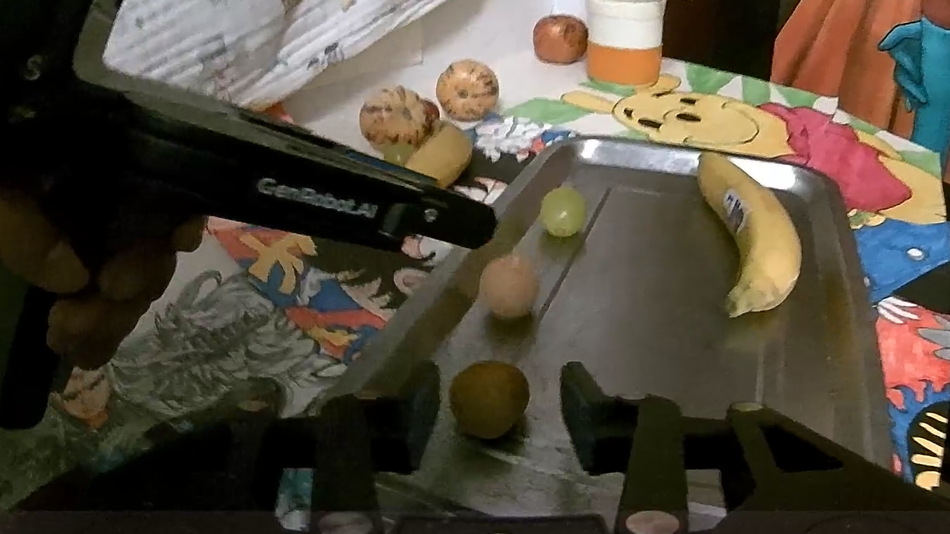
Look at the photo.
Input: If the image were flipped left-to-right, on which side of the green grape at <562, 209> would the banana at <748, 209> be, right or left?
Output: left
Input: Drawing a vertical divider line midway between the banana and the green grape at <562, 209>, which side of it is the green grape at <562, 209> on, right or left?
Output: left
